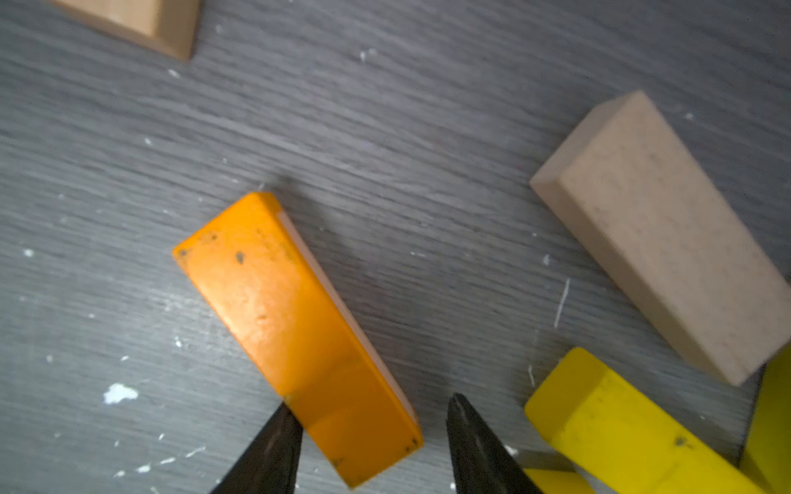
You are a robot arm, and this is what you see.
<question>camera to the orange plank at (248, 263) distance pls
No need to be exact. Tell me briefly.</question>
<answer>Roughly 7 cm.</answer>
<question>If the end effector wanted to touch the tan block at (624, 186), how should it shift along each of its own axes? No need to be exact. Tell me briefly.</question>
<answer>Move 6 cm right, 7 cm up and 1 cm forward.</answer>
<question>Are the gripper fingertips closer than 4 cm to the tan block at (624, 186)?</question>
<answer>No.</answer>
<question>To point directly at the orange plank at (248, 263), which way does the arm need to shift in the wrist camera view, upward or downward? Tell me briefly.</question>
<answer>Move the hand up.</answer>
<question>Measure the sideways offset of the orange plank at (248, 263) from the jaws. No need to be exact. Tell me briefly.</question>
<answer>It comes to 4 cm left.</answer>
